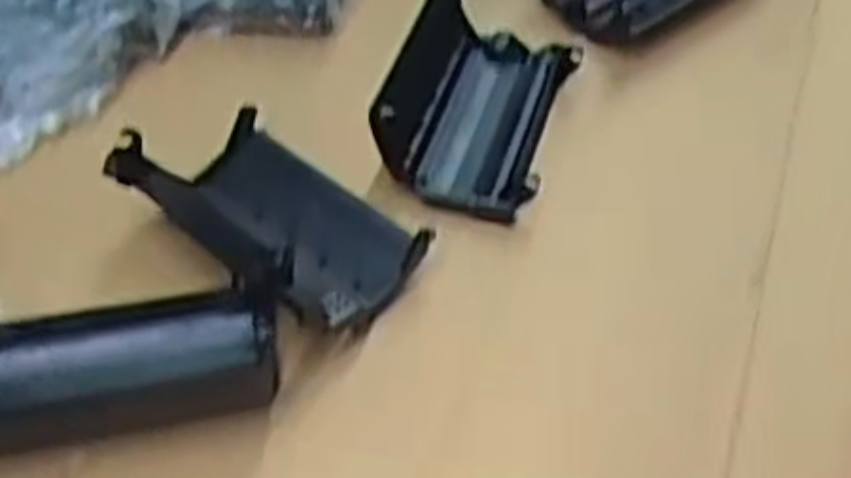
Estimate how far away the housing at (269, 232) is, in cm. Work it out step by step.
Opposite edges: (123, 129), (385, 310)
True span ≈ 7.9 cm
Span in pixels = √((385 - 123)² + (310 - 129)²) = 318 px
Focal length ≈ 1200 px
Depth = focal length × true span / span in pixels = 1200 × 7.9 / 318 = 29.8 cm
